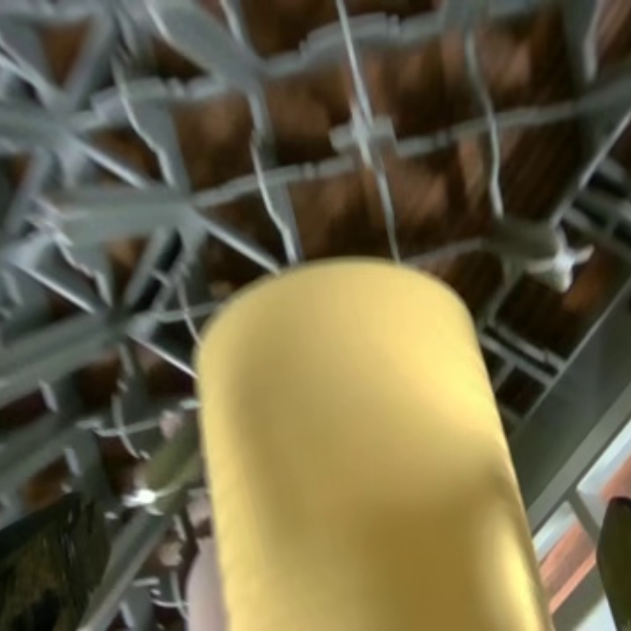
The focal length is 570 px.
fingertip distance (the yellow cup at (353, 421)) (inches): 0.7
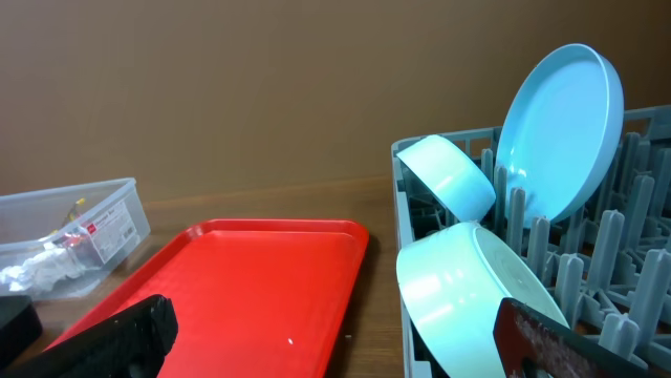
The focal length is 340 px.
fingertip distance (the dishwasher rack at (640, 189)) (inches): 13.5
